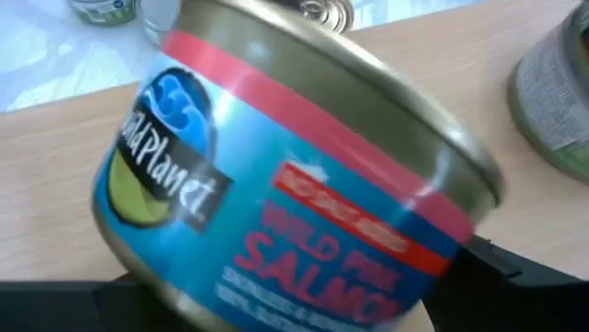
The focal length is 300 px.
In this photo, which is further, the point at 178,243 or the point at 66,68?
the point at 66,68

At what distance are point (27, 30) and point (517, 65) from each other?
0.464m

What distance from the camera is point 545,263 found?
118mm

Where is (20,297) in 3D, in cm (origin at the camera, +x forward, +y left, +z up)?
(3.3, 3.1, -1.4)

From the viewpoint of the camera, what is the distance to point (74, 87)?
303 millimetres

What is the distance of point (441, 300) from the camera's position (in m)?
0.078

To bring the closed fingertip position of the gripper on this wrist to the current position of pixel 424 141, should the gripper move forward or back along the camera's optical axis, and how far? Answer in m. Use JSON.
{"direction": "back", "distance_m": 0.054}

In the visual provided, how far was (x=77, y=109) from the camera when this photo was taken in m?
0.133

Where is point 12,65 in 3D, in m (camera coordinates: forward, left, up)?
(0.310, 0.303, 0.108)

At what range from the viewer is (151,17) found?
306 millimetres

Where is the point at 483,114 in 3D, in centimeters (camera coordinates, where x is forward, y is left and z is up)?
(14.4, -9.0, 2.6)

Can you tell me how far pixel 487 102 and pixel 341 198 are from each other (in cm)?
13.2

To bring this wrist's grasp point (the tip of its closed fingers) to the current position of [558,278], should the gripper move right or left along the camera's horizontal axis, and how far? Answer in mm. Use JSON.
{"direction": "right", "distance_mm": 40}

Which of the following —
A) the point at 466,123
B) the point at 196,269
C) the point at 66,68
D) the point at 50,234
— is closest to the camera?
the point at 196,269

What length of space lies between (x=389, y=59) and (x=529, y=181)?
8.7 centimetres

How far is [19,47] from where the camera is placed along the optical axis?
12.55 inches

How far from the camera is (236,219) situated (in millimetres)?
53

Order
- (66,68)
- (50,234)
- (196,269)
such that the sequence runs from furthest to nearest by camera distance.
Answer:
(66,68) → (50,234) → (196,269)

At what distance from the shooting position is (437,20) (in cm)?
16.5

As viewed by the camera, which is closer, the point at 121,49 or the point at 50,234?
the point at 50,234

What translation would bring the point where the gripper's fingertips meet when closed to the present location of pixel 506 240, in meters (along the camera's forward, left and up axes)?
(0.012, -0.075, -0.011)

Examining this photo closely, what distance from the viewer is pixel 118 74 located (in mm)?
312

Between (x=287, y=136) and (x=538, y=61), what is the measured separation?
0.478ft

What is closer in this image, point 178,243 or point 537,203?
point 178,243

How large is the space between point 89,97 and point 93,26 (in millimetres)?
275

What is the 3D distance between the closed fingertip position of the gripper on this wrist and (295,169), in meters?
0.061
